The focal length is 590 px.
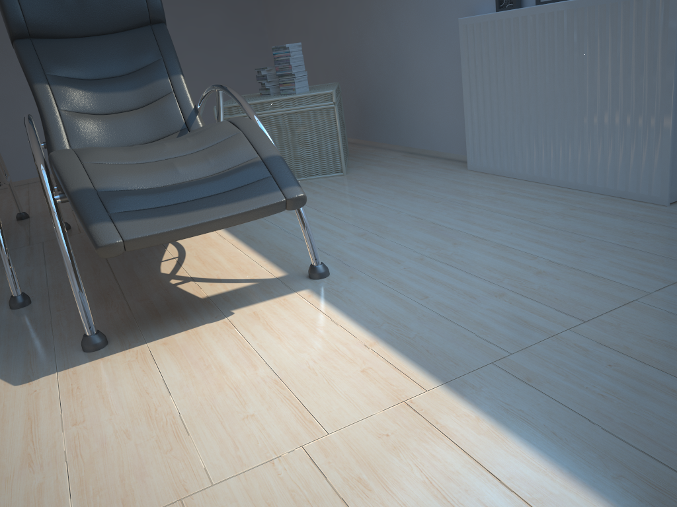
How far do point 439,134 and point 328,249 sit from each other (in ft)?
5.37

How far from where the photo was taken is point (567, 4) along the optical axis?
7.93 feet

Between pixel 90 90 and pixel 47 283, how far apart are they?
94cm

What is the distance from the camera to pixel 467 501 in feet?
3.27

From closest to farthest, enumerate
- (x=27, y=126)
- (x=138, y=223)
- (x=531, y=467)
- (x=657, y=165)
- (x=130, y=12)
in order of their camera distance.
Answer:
1. (x=531, y=467)
2. (x=138, y=223)
3. (x=27, y=126)
4. (x=657, y=165)
5. (x=130, y=12)

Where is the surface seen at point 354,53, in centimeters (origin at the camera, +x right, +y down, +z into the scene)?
(12, -147, 429)

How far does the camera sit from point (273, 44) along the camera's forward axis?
18.3 feet

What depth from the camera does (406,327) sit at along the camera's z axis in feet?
5.32

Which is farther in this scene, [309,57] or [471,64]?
[309,57]

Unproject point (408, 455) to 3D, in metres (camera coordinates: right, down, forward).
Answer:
(0.13, 0.39, 1.13)

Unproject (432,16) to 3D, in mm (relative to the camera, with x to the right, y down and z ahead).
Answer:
(542, -1378, 3398)

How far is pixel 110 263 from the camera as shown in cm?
256

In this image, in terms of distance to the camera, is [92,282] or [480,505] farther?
[92,282]

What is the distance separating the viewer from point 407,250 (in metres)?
2.20

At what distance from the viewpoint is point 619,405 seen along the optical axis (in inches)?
46.5

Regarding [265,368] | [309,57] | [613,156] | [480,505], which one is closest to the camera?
[480,505]

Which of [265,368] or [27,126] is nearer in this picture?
[265,368]

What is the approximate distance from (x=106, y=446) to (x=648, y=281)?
1495 millimetres

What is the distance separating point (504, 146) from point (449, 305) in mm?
1539

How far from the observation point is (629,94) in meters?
2.28

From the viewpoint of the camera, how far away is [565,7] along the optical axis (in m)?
2.43

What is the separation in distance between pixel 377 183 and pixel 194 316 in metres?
1.67

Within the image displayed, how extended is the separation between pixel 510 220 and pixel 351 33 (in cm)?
247
